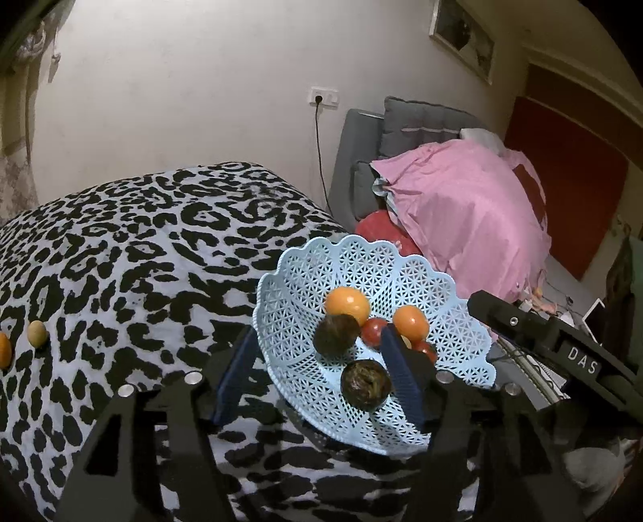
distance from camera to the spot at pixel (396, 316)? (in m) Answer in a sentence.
Looking through the camera, the spot at pixel (396, 316) is about 0.235 m away.
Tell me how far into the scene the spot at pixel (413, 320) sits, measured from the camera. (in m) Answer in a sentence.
From where the picture was taken, the spot at pixel (413, 320) is about 0.223 m away.
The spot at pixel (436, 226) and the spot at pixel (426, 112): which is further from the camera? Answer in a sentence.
Of the spot at pixel (436, 226) and the spot at pixel (426, 112), the one farther from the camera is the spot at pixel (426, 112).
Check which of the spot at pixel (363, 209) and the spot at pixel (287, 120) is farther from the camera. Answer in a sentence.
For the spot at pixel (363, 209) versus the spot at pixel (287, 120), the deeper object is the spot at pixel (363, 209).
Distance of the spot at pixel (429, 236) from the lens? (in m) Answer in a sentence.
Seen from the camera, the spot at pixel (429, 236) lies at a depth of 1.017 m.
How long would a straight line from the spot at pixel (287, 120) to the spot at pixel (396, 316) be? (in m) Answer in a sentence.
Going straight from the spot at pixel (287, 120) to the spot at pixel (396, 316) covers 1.182 m.
